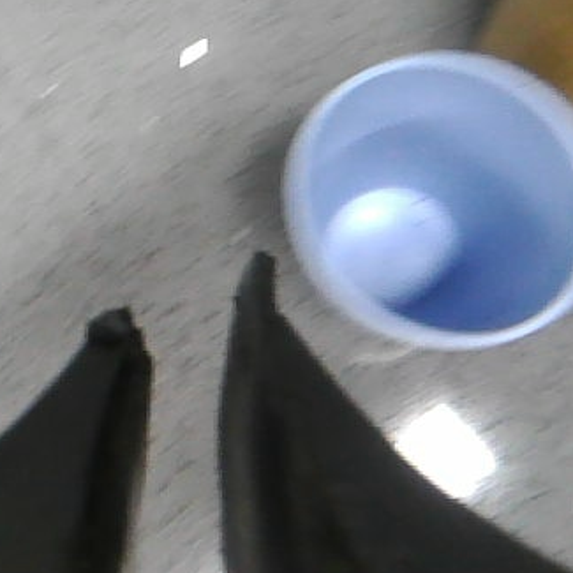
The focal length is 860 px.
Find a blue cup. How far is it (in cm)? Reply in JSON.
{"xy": [448, 189], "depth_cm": 30.2}
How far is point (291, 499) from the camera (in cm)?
7.8
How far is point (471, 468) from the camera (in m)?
0.303
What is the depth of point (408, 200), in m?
0.324
